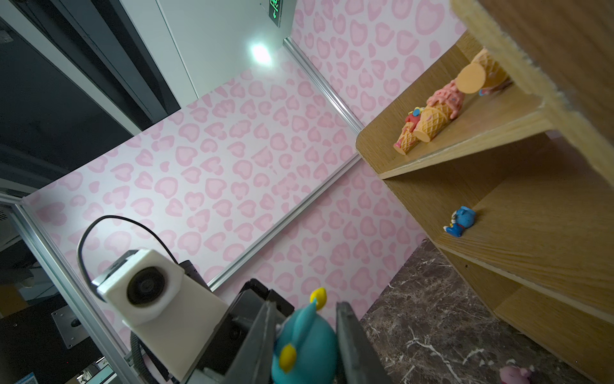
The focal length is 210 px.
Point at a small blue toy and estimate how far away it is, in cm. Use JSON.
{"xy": [463, 218], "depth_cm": 33.7}
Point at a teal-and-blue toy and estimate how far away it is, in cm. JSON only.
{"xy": [305, 343], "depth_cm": 8.0}
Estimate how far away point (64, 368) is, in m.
0.62
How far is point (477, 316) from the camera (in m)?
0.42
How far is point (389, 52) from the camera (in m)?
0.64
